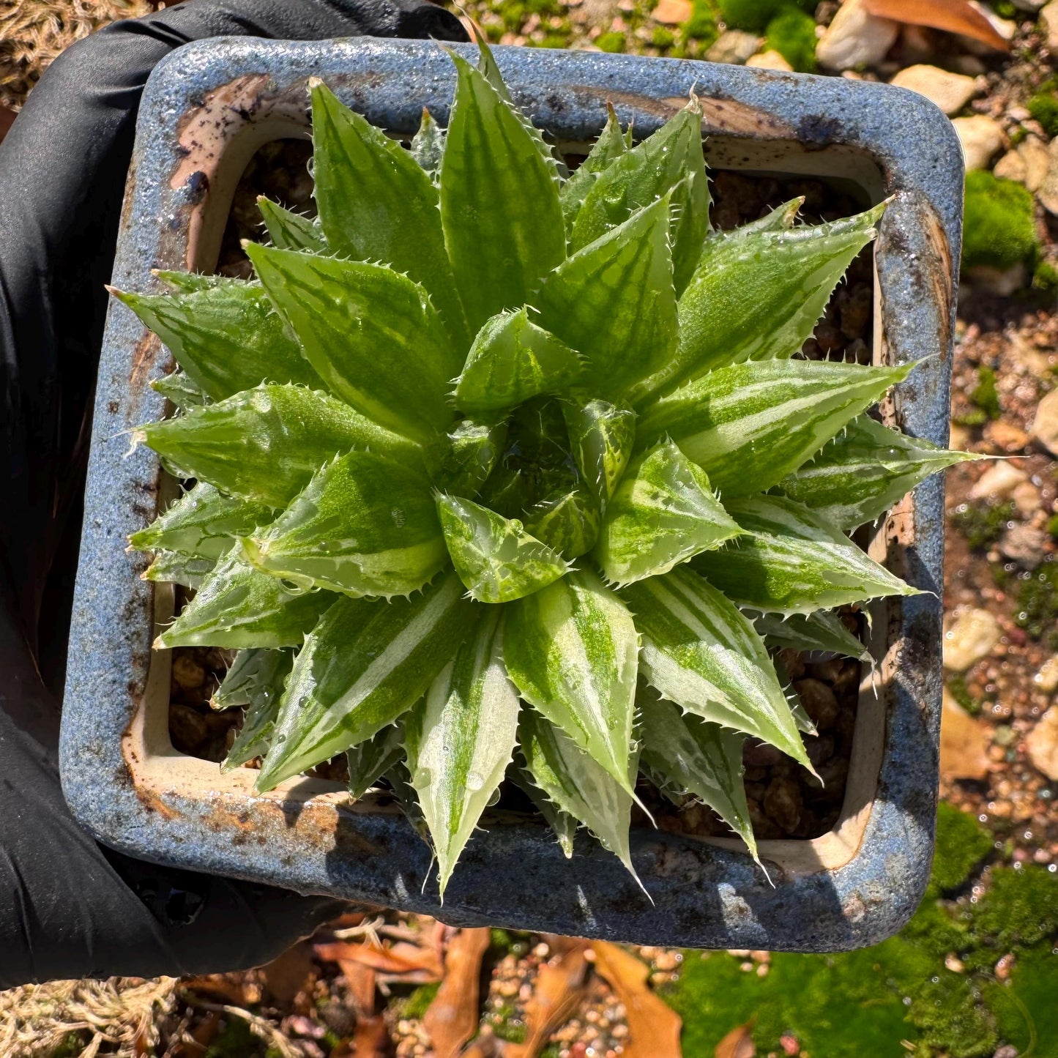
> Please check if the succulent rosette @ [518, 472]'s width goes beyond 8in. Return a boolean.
False
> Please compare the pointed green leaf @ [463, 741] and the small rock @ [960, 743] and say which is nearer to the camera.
The pointed green leaf is nearer.
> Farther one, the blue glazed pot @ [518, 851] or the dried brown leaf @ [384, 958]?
The dried brown leaf is further away.
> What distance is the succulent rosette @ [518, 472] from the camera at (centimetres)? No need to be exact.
15cm or so.
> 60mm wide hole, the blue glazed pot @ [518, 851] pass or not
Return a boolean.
False
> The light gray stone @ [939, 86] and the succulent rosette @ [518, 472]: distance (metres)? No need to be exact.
It comes to 0.14m.
